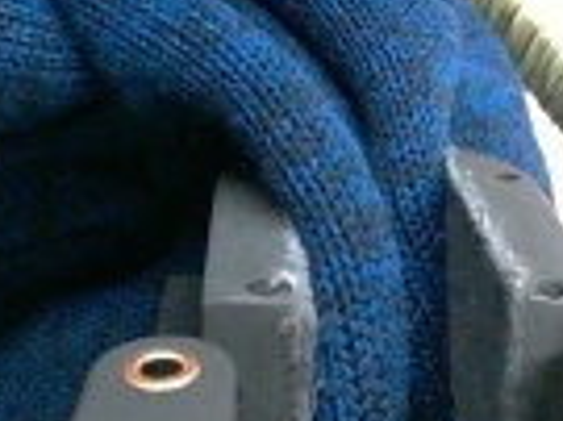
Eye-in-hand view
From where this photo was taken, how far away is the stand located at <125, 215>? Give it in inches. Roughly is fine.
There isn't a stand in this view.
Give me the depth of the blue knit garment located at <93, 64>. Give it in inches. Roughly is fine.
4 in.
